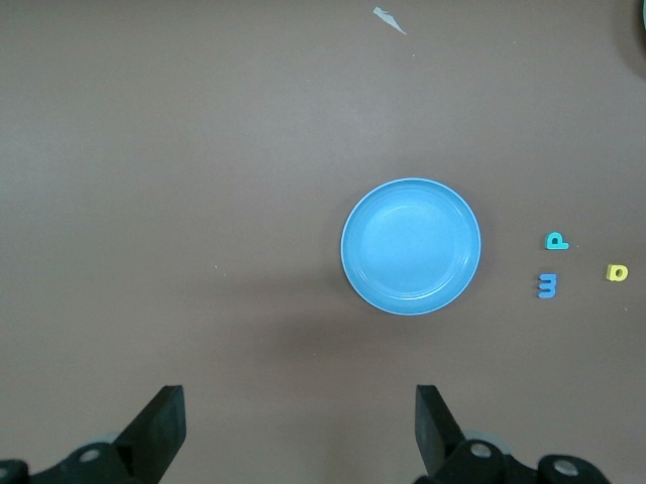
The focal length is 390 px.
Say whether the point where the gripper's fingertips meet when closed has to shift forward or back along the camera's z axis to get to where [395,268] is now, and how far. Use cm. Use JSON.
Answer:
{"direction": "forward", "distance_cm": 40.9}

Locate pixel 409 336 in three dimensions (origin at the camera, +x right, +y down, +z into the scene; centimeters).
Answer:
(12.7, 13.7, 59.5)

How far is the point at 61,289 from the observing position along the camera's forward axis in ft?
1.95

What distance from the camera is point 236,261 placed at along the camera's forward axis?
58.3 cm

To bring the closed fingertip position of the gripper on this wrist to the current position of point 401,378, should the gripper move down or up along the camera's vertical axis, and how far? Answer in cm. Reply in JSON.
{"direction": "down", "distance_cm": 14.3}

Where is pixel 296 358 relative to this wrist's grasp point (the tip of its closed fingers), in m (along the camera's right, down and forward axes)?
(-0.036, 0.111, 0.439)

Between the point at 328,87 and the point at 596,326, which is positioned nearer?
the point at 328,87

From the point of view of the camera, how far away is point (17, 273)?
0.59m

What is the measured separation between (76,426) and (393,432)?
20.13 inches

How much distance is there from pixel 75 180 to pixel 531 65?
0.67 meters

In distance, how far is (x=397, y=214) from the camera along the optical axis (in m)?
0.56

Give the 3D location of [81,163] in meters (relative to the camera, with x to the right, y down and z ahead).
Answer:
(-0.358, -0.121, 0.567)

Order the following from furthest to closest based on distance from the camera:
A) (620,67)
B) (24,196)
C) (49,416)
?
(49,416)
(24,196)
(620,67)

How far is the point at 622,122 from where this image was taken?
1.782ft

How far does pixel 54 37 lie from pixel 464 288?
2.253 feet

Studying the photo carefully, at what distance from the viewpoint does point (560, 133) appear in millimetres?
547

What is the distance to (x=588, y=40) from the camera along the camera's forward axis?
528 mm

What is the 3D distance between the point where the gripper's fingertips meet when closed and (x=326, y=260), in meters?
0.42

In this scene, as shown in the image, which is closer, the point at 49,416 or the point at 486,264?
the point at 486,264

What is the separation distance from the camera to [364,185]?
56.3 centimetres

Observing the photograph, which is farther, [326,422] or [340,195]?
[326,422]

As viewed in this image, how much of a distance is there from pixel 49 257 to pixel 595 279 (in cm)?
82.0

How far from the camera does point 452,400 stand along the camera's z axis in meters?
0.61

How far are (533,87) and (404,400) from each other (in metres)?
0.50

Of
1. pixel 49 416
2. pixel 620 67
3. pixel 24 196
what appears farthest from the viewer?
pixel 49 416

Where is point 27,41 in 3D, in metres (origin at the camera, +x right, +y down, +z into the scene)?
(-0.417, -0.286, 0.543)

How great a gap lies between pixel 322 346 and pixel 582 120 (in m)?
0.50
